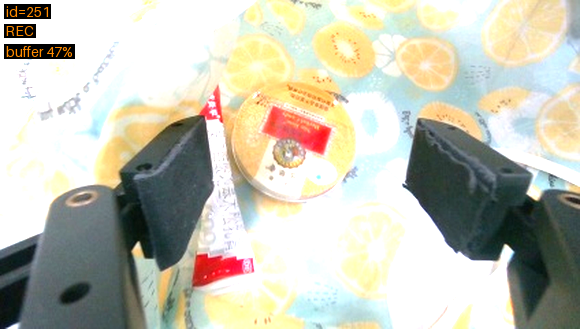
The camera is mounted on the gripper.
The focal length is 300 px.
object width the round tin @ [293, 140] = 7 cm
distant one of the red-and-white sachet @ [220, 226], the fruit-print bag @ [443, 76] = The fruit-print bag
